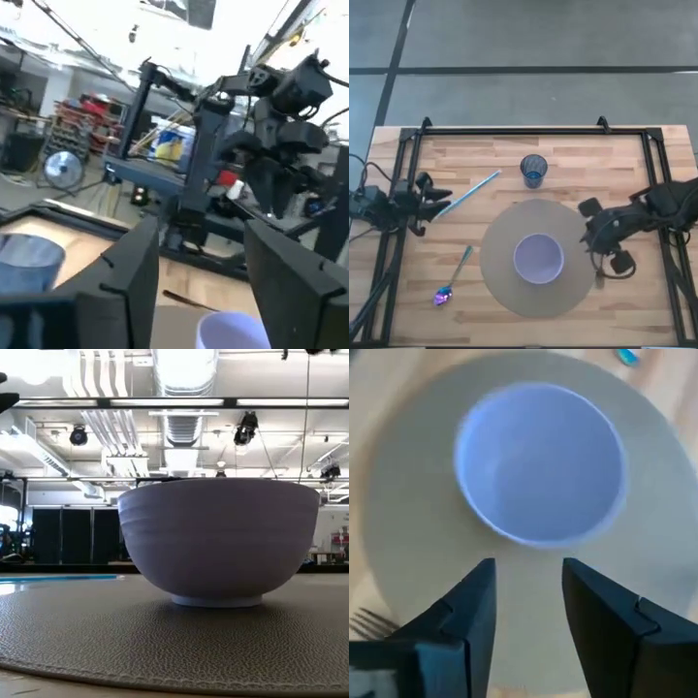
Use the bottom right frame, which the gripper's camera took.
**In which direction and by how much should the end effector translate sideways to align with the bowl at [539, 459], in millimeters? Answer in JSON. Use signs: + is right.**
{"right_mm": 24}

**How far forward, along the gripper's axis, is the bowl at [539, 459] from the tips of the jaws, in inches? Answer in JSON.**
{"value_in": 9.4}

